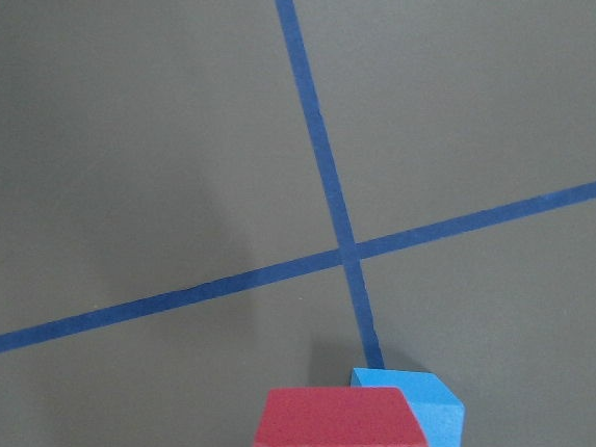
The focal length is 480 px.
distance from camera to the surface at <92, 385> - 280 millimeters
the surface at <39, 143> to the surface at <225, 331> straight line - 149 millimeters
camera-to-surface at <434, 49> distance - 282 millimeters
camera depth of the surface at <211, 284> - 281 millimeters
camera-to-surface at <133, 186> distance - 276 millimeters
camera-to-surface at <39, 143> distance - 272 millimeters
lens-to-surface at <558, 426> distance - 296 millimeters
